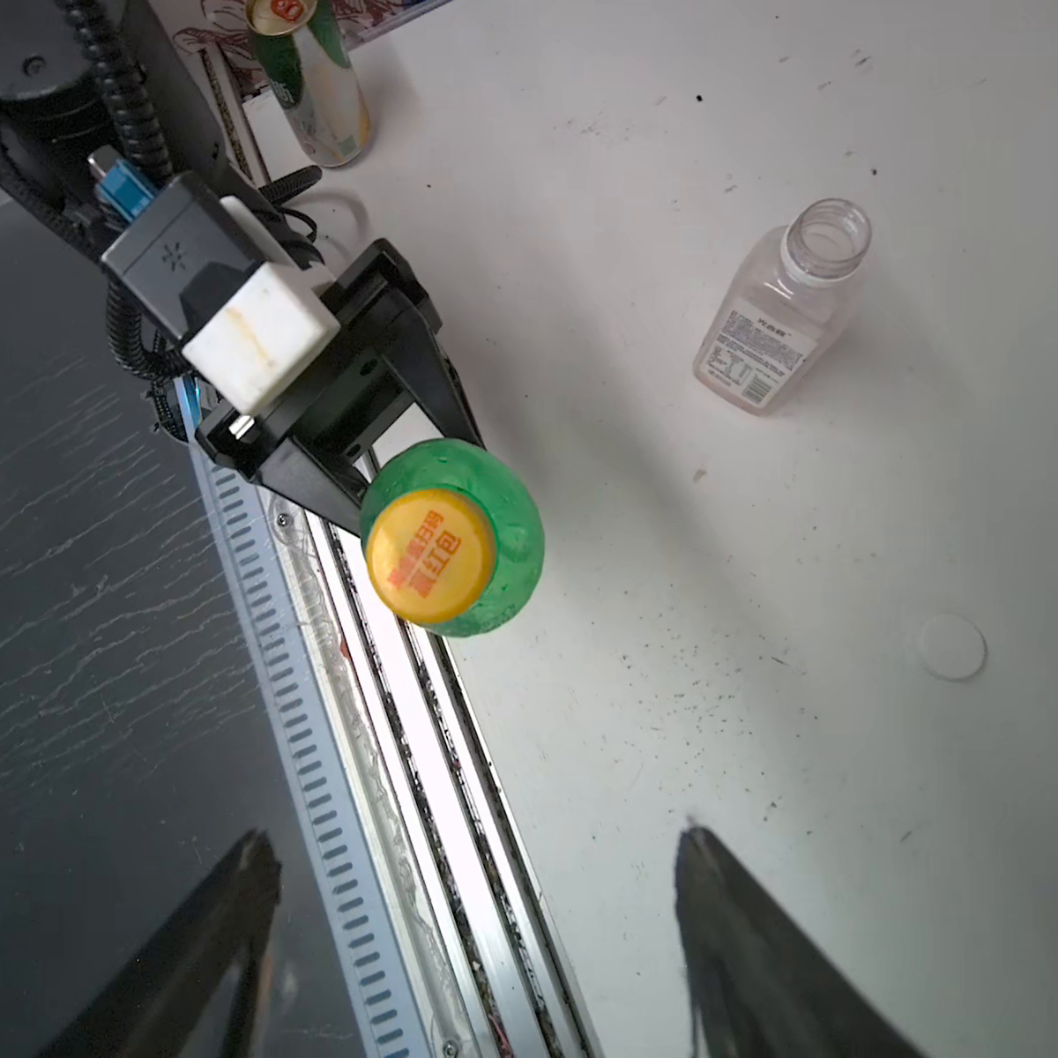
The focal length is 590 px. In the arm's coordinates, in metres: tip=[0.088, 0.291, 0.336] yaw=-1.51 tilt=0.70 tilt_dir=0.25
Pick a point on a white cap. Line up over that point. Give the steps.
White cap: pixel (950, 646)
Spot straight below the gripper: (553, 709)
Gap right in the picture ≈ 0.260 m
Gap up in the picture ≈ 0.041 m
Picture right, in the arm's axes = (cos(yaw), sin(yaw)) = (cos(-1.51), sin(-1.51)) = (0.061, -0.998)
Picture up, in the arm's axes = (-sin(yaw), cos(yaw)) = (0.998, 0.061)
Move = gap right * picture right + gap up * picture up = 0.260 * (0.061, -0.998) + 0.041 * (0.998, 0.061) = (0.057, -0.257) m
New position = tip + move = (0.088, 0.291) + (0.057, -0.257) = (0.145, 0.034) m
Length of the move = sqrt(0.057^2 + (-0.257)^2) = 0.263 m
Lined up before the move (within 0.02 m)? 0.263 >= 0.02, so no
